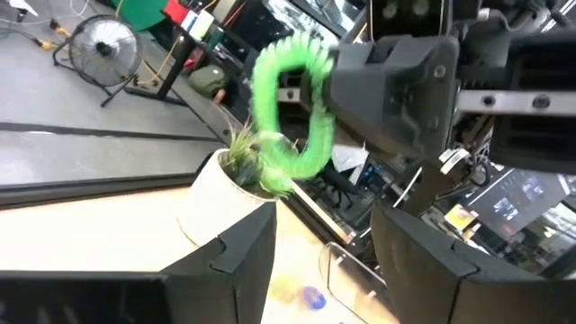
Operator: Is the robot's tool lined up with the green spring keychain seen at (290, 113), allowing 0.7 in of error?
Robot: No
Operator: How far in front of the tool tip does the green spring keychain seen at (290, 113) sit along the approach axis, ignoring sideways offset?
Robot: ~3.9 cm
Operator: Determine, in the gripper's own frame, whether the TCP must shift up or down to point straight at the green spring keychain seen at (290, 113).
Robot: Up
